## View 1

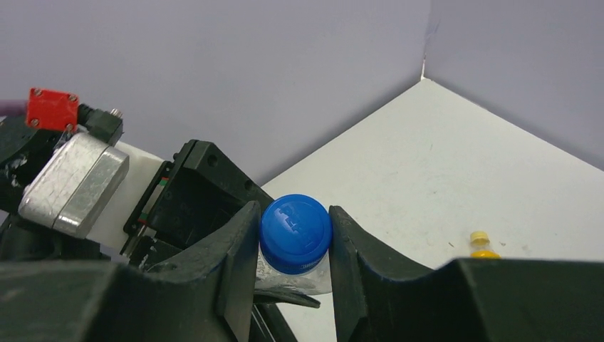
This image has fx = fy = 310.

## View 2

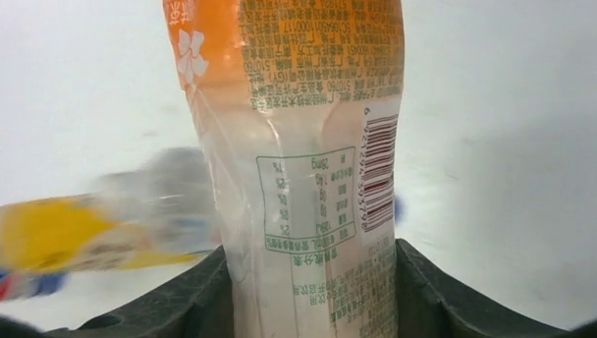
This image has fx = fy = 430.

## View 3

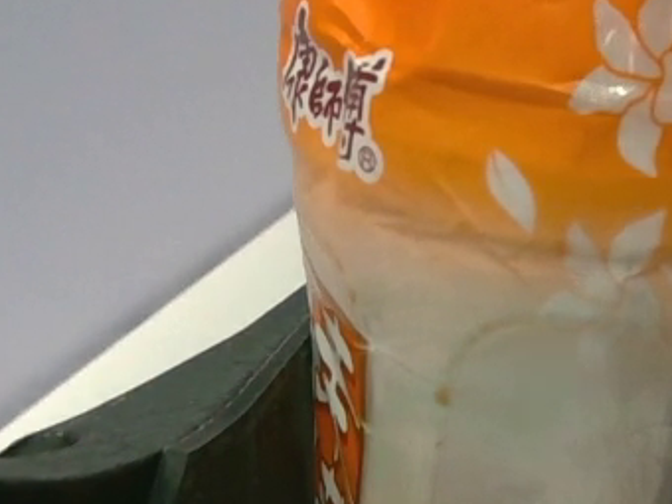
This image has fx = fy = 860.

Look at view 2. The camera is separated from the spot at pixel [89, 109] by 0.559 m.
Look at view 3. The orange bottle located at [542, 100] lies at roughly 0.066 m from the camera.
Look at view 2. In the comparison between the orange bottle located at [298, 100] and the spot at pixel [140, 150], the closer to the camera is the orange bottle located at [298, 100].
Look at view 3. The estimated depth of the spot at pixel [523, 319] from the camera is 0.074 m.
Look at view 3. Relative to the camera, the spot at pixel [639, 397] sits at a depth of 0.080 m.
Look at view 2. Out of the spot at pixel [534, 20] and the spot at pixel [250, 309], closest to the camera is the spot at pixel [250, 309].
